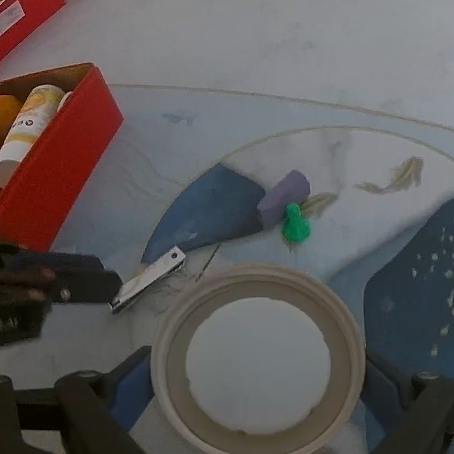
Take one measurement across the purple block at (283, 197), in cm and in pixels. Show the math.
Real size ~ 3.9 cm
Endpoints: (259, 219), (306, 178)
Size in the image = sqrt((306 - 259)**2 + (219 - 178)**2) = 62 px
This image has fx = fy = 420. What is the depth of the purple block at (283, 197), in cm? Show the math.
Depth = focal length * real size / size in the image = 420 * 3.9 / 62 = 26.4 cm
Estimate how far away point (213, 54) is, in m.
0.386
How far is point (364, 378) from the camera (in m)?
0.118
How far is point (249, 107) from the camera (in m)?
0.328
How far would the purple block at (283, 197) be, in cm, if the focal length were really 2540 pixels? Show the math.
Depth = focal length * real size / size in the image = 2540 * 3.9 / 62 = 159.8 cm
